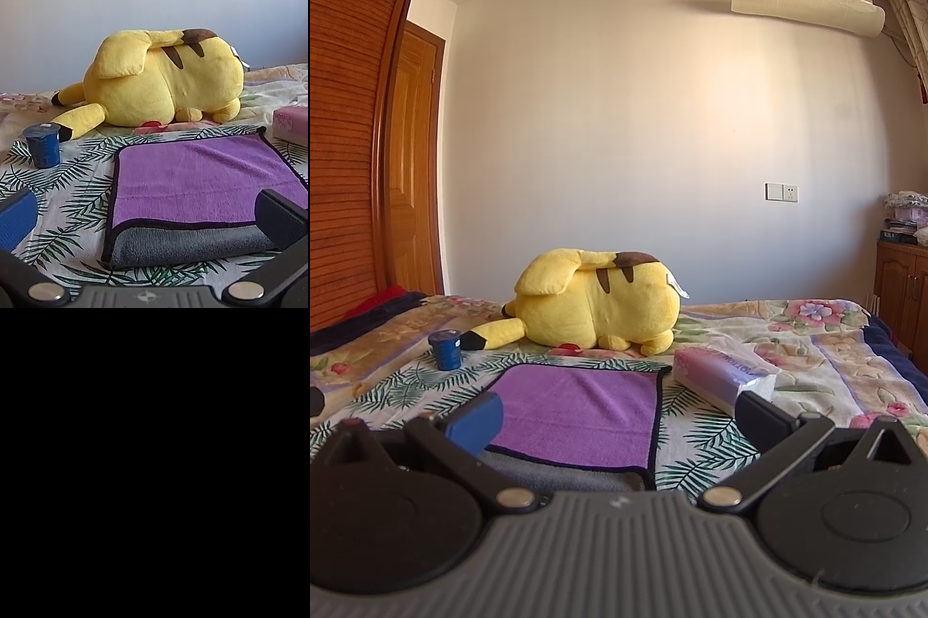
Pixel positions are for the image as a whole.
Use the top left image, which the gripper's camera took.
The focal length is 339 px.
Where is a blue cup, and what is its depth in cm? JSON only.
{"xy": [44, 147], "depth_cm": 55.0}
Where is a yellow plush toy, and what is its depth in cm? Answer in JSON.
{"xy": [164, 85], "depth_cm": 75.6}
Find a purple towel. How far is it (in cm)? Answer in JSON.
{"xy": [200, 176], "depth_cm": 50.0}
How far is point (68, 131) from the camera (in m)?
0.671
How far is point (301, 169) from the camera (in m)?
0.499
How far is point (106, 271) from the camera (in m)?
0.330
